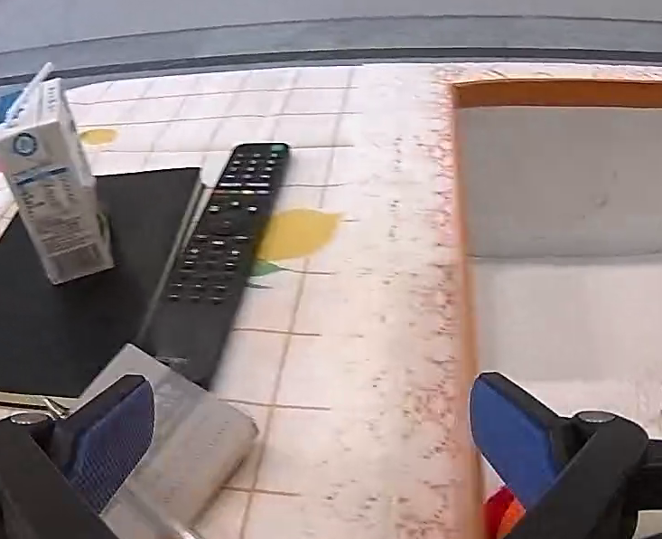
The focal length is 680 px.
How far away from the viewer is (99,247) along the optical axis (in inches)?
16.08

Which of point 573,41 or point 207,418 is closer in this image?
point 207,418

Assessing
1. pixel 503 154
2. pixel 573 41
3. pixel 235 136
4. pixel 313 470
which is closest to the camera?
pixel 313 470

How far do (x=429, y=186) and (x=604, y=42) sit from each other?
1.345 meters

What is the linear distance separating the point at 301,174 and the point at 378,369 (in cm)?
19.1

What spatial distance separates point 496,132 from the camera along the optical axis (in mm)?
347

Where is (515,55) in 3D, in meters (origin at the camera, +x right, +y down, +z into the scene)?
(0.444, -0.506, 1.518)

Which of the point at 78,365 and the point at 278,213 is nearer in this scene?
the point at 78,365

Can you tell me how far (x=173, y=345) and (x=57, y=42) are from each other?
195.8 cm

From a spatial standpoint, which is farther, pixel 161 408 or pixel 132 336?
pixel 132 336

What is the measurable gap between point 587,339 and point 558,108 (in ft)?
0.402

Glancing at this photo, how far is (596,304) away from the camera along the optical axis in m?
0.357

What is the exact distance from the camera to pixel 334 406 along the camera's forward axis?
1.099 ft

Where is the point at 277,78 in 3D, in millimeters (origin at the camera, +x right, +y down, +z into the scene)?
(-49, -178, 611)

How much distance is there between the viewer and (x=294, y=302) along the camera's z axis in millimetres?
394

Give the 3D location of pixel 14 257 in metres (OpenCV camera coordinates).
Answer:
(-0.223, -0.007, 0.442)

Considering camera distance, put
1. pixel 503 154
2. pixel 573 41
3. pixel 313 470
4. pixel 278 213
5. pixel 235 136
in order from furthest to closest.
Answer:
pixel 573 41, pixel 235 136, pixel 278 213, pixel 503 154, pixel 313 470

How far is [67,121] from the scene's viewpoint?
1.247 ft

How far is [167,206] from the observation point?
463 millimetres

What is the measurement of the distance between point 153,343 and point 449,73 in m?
0.364

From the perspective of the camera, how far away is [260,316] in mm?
389

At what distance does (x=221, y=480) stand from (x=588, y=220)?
246 millimetres

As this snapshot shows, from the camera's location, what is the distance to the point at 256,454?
1.041 ft
